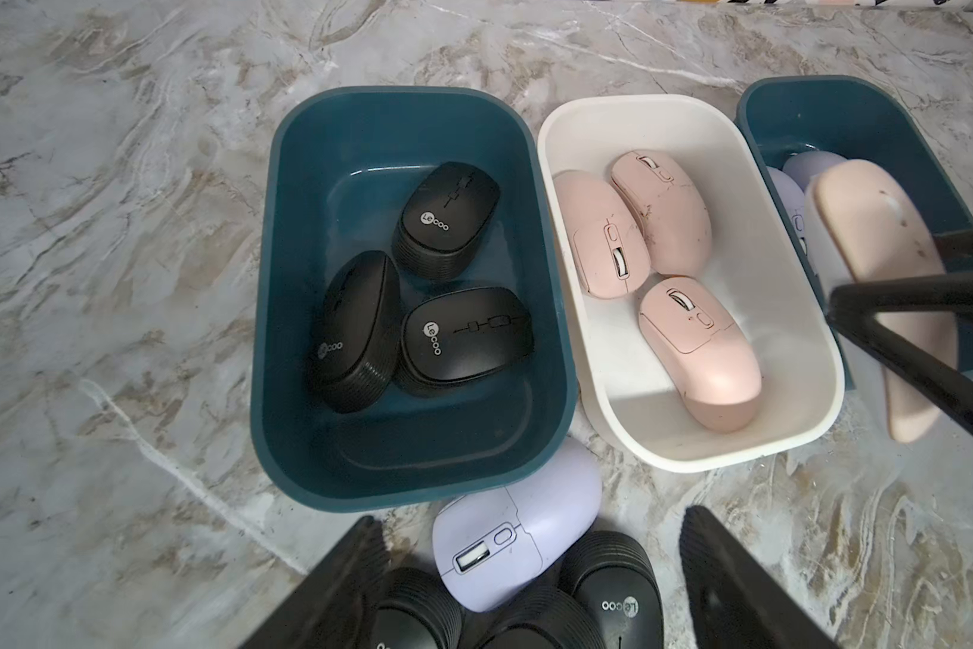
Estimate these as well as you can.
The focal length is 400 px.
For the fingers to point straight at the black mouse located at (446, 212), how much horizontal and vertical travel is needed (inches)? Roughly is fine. To line the gripper up with the black mouse located at (446, 212), it should move 2 inches left and 1 inch up.
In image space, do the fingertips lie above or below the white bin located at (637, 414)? The fingertips appear below the white bin located at (637, 414) in the shot.
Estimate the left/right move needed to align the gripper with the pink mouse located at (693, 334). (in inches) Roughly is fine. The horizontal offset in the image from the tool tip to the pink mouse located at (693, 334) is 5 inches right.
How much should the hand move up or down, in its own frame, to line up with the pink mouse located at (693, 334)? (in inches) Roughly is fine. The up/down move of the end effector in its own frame that lines it up with the pink mouse located at (693, 334) is 2 inches down.
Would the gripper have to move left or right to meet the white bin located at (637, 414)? The white bin located at (637, 414) is positioned to the gripper's right.
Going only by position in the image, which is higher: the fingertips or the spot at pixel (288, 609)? The fingertips are higher in the image.
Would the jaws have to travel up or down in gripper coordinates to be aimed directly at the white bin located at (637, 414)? To aim directly at the white bin located at (637, 414), the end effector must shift, in its own frame, down.
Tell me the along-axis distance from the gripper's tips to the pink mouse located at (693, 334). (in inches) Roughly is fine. The remaining forward travel before the fingers are even with the pink mouse located at (693, 334) is 7 inches.
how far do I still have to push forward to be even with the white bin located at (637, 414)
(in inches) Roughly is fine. Along where the gripper points, the separation between its tips and the white bin located at (637, 414) is 6 inches.
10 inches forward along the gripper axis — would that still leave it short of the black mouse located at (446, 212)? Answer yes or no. No.
